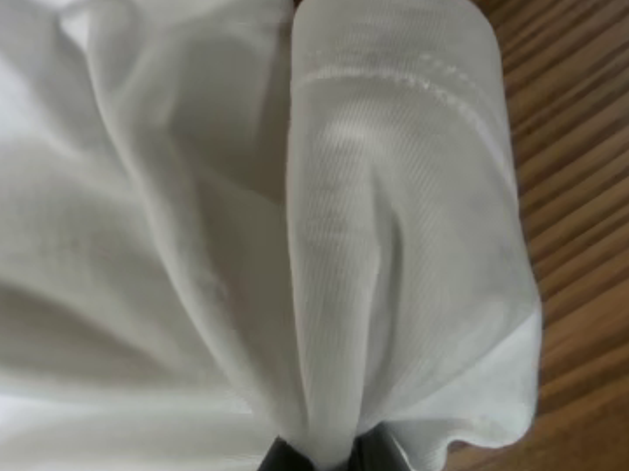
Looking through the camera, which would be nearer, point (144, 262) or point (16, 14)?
point (16, 14)

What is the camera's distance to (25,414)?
0.218m

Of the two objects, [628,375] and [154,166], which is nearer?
[154,166]

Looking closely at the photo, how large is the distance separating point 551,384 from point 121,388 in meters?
0.154

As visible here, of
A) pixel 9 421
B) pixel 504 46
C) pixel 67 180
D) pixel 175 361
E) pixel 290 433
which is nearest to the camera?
pixel 290 433

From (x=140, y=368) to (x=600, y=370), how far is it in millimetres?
162

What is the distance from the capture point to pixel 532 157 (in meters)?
0.169

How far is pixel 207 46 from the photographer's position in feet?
0.529

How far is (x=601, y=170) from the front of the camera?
16.8 cm

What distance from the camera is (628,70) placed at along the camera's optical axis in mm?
156

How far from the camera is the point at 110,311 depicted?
0.197 metres

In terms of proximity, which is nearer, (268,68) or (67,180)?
(268,68)

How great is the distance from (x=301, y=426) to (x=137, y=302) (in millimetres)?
127

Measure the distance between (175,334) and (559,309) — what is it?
0.431ft

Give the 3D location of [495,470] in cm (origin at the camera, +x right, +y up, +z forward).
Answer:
(7.1, -9.2, 22.1)

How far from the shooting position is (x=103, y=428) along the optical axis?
21.7cm

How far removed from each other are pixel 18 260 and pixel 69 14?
8.4 centimetres

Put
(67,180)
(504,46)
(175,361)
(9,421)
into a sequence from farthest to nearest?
(9,421)
(175,361)
(67,180)
(504,46)

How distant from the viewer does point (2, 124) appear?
174 mm

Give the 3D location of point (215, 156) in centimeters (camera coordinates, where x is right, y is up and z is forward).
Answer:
(-2.9, 2.4, 17.1)

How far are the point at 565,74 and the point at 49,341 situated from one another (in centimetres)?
19.0

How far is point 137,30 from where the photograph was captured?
161 millimetres

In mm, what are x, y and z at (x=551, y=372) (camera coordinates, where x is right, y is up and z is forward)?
(84, -49, 200)
